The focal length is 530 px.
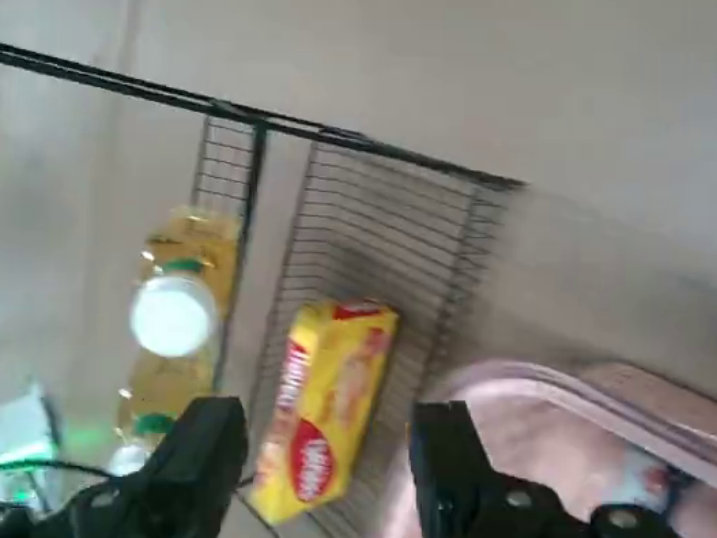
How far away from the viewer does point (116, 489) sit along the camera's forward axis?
0.10m

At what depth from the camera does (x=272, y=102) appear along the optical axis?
596 millimetres

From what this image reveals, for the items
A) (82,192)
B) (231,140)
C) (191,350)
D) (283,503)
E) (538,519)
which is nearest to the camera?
(538,519)

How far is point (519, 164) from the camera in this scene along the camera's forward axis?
0.41 meters

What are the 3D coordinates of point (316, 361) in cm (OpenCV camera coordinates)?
(-3.4, 7.5, 43.2)

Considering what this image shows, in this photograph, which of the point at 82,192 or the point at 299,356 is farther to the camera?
the point at 82,192

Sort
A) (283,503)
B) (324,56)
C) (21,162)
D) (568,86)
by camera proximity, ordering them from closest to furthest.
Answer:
1. (568,86)
2. (283,503)
3. (324,56)
4. (21,162)

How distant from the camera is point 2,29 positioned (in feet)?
3.81

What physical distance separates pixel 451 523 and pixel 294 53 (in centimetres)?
55.7

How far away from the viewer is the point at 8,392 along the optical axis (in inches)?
45.97

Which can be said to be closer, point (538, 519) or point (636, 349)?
point (538, 519)

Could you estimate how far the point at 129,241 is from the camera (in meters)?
0.81

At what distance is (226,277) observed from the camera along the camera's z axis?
0.31 m

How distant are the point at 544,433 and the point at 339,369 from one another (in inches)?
6.73

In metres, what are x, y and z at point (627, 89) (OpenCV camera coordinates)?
(0.189, -0.126, 0.361)

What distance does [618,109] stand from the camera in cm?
36.5

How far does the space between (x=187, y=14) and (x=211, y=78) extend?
112 mm

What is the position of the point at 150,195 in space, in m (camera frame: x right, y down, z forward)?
(-0.304, -0.108, 0.768)

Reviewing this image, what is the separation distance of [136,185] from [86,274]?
220mm

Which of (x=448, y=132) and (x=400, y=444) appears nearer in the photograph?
(x=448, y=132)

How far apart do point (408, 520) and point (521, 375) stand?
0.11 meters

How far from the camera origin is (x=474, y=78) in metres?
0.44

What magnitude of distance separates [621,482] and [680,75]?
0.27m
